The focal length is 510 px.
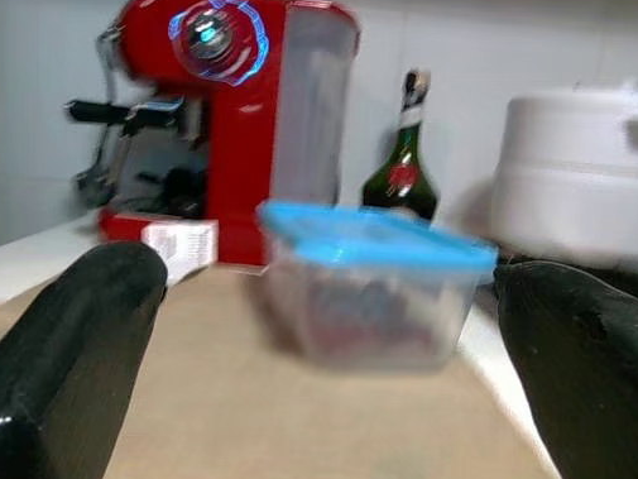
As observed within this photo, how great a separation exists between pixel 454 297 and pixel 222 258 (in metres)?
0.295

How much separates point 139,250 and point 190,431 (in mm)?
149

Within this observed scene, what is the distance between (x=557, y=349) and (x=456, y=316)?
22.1cm

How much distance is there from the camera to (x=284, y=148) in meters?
0.520

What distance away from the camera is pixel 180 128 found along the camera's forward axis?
573 millimetres

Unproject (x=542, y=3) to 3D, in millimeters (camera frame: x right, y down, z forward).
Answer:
(342, -362, 791)

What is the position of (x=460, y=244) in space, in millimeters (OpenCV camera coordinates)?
(91, 3, 335)

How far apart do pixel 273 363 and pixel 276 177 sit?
0.266 m

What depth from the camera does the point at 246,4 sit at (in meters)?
0.477

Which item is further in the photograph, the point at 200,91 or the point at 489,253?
the point at 200,91

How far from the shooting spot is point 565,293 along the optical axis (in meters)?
0.081

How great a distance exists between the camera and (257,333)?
33.7cm

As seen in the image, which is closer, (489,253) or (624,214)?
(489,253)

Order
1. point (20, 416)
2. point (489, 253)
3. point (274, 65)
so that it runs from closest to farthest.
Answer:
1. point (20, 416)
2. point (489, 253)
3. point (274, 65)

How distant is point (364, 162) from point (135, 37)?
0.352m

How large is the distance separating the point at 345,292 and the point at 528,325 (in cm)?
17.7

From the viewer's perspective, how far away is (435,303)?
287 millimetres

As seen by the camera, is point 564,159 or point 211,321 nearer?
point 211,321

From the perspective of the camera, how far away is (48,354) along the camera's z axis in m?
0.060

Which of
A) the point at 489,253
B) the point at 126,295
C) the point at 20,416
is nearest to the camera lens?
the point at 20,416

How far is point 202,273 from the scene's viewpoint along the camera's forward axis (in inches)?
17.99

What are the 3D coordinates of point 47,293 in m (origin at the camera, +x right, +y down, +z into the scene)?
(-0.038, 0.008, 0.070)

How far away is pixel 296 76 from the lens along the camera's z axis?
19.94 inches
